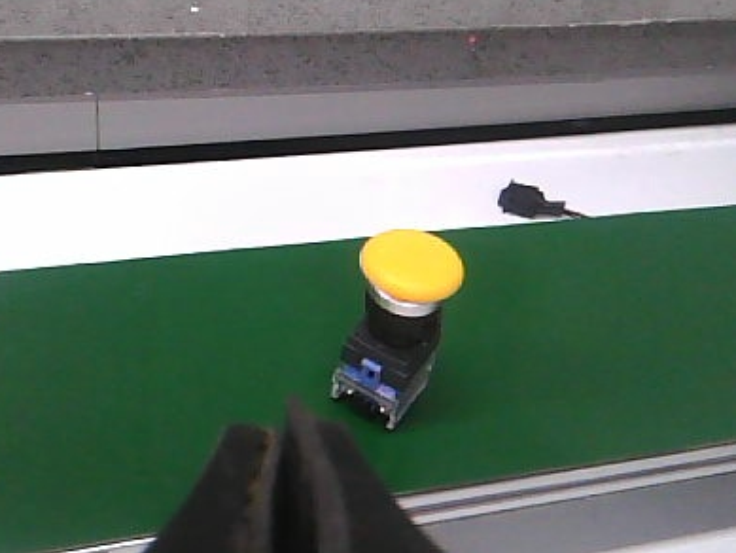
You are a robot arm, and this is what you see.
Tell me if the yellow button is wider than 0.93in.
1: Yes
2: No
1: Yes
